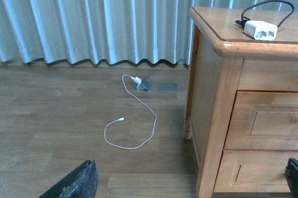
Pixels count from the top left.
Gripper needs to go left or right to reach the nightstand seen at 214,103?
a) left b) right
b)
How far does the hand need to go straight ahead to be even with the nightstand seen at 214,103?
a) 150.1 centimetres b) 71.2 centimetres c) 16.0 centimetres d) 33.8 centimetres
d)
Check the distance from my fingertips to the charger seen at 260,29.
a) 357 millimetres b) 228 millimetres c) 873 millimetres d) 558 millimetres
a)
